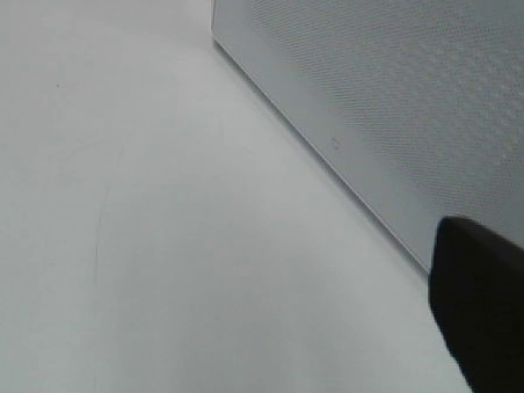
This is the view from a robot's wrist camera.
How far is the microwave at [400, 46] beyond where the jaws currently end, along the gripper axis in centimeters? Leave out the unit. 23.3
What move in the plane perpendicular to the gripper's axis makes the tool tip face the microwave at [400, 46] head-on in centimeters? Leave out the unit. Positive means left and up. -11.4, 0.9
